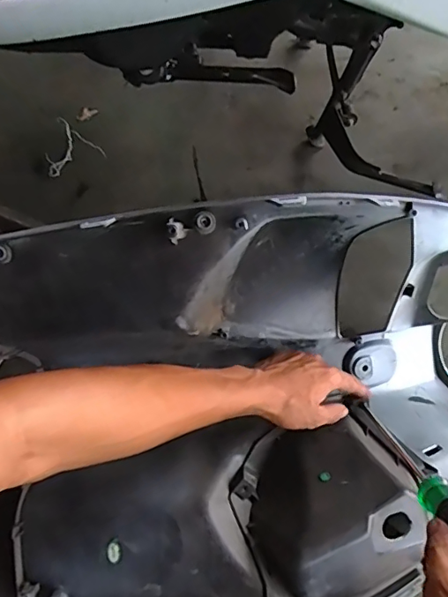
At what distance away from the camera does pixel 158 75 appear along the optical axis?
667mm

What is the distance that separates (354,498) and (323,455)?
0.191 ft

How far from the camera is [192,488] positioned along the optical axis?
21.06 inches

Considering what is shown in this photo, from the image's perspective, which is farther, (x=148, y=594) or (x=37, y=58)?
(x=37, y=58)

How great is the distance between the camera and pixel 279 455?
1.846 feet

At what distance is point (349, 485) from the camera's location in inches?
20.00

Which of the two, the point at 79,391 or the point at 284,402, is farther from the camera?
the point at 284,402

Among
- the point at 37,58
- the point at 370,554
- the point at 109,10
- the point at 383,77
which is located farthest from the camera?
the point at 383,77

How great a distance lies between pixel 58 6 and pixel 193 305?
39.1cm

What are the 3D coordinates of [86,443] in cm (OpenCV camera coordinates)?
(-9.2, 9.9, 35.4)

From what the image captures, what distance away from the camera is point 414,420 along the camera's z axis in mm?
595

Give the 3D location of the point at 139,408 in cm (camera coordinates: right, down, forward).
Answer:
(-6.1, 8.2, 37.9)

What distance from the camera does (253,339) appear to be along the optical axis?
57.0cm

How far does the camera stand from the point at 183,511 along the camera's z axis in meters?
0.529

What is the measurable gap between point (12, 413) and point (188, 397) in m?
0.142

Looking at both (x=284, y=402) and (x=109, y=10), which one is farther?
(x=109, y=10)

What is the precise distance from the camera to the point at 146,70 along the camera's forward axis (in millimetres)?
656

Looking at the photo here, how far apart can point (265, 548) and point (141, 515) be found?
0.133 metres

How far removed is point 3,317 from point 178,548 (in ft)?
0.958

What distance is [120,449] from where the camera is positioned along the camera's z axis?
380 millimetres

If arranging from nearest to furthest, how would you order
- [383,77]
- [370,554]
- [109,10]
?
[370,554] < [109,10] < [383,77]

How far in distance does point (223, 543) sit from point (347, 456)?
15.5 cm

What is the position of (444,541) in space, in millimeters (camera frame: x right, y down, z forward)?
(150, 165, 333)
